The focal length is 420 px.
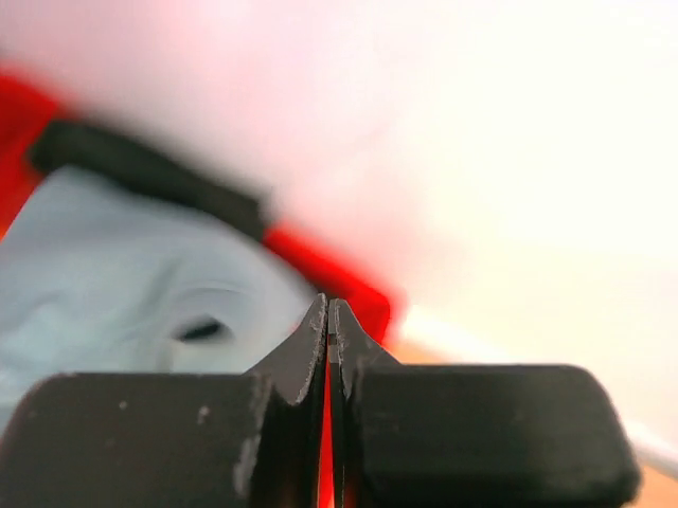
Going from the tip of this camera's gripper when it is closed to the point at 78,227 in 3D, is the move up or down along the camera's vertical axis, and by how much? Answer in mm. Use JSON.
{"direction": "up", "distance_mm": 45}

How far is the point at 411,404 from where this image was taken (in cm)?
3.3

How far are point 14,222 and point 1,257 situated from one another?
35 millimetres

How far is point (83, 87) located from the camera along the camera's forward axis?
366 millimetres

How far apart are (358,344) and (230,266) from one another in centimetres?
33.7

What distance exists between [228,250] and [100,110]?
0.175 metres

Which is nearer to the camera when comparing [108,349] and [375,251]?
[108,349]

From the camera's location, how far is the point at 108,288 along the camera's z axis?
366 millimetres

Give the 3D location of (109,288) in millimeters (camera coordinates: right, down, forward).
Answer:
(-204, 28, 366)

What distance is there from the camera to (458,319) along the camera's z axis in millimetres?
489

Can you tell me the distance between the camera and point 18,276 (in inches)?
13.46

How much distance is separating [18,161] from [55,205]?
68 millimetres

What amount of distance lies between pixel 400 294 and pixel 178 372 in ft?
0.823

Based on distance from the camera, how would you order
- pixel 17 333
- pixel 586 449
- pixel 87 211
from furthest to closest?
1. pixel 87 211
2. pixel 17 333
3. pixel 586 449

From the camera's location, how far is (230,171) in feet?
1.291

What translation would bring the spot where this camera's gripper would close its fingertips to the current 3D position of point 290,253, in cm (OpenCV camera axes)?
(-5.0, -2.1, 30.4)

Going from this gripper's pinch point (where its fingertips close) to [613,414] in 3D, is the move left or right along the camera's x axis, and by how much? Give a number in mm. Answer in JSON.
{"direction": "right", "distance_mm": 25}

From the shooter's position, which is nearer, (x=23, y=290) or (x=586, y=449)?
(x=586, y=449)

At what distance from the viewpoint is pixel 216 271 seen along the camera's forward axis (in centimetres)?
41.2

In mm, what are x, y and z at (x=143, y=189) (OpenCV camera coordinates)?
(-186, -63, 392)

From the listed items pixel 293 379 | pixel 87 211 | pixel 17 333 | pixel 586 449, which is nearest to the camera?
pixel 586 449

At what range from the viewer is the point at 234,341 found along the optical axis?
404 millimetres

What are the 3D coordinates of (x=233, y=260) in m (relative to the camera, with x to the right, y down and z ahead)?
(-0.107, 0.005, 0.418)

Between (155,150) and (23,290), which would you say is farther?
(155,150)

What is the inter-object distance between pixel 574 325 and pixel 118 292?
0.441 meters

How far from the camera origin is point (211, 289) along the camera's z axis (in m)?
0.410

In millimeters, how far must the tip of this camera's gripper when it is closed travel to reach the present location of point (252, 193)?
288
